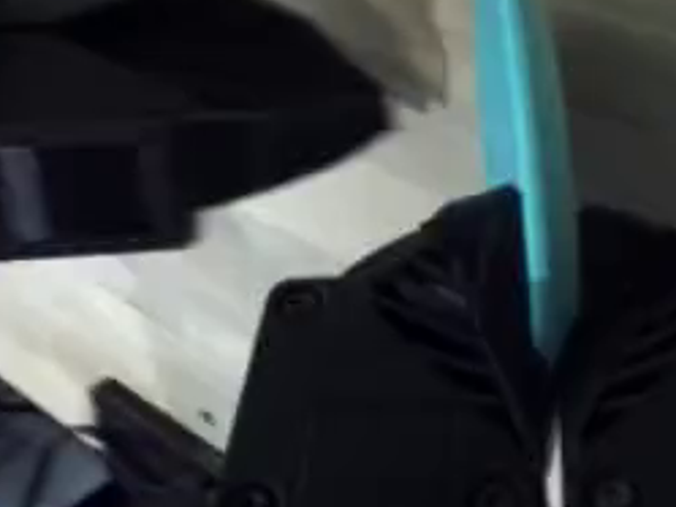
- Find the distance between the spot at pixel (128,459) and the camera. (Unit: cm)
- Roughly 53.7 cm.
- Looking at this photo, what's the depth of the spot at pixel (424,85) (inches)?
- Roughly 11.1 in.
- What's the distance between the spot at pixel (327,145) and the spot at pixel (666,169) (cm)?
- Roughly 8.5 cm.
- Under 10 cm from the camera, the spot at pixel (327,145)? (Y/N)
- N.
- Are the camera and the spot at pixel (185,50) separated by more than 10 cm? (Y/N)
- Y.
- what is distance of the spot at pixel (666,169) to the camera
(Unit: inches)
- Roughly 9.3 in.
